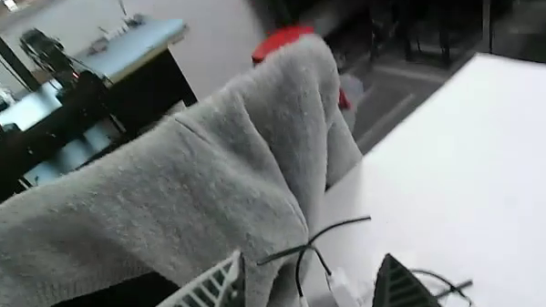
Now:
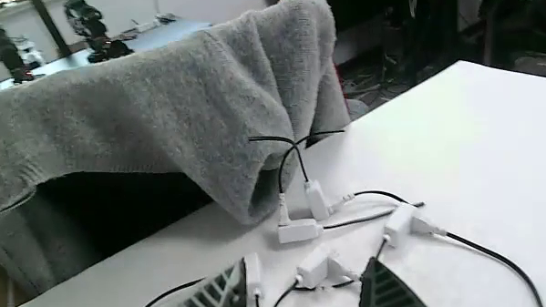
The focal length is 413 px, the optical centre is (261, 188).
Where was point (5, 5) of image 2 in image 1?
out of view
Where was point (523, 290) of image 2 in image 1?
out of view
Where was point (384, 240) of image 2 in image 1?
out of view
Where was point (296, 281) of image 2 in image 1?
out of view
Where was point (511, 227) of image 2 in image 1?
out of view
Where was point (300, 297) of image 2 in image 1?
out of view
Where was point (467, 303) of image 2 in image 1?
out of view
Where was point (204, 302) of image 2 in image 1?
on the gripper
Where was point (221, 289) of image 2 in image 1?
on the gripper
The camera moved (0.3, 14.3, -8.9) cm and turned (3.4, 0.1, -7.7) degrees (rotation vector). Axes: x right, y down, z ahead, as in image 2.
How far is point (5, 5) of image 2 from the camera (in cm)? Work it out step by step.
Same point in image 1: out of view, so can't triangulate
Depth: about 182.2 cm
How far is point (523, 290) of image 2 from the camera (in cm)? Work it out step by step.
Same point in image 1: out of view, so can't triangulate
Depth: about 37.7 cm
